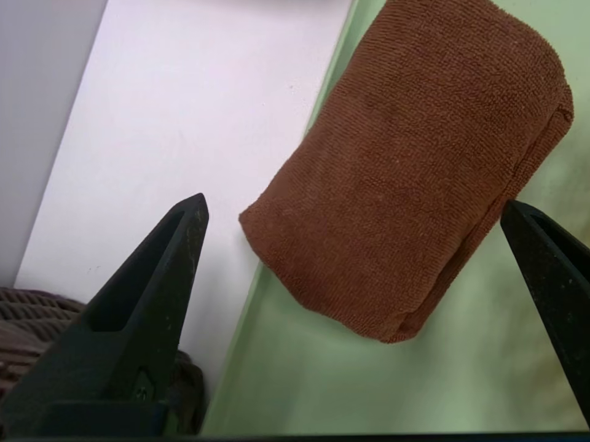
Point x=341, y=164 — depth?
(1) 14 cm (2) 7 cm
(1) 14 cm
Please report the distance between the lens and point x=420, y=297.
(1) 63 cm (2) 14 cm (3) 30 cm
(2) 14 cm
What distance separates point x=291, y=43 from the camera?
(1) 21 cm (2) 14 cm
(1) 21 cm
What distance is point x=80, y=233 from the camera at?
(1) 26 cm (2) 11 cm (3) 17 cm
(1) 26 cm
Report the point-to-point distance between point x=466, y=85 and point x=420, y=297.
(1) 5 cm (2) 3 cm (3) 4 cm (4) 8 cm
(4) 8 cm
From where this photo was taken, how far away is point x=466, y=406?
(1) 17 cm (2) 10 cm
(1) 17 cm
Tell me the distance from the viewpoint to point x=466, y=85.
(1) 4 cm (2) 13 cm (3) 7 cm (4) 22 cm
(2) 13 cm
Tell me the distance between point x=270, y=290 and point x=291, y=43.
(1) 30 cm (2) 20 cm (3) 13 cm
(3) 13 cm
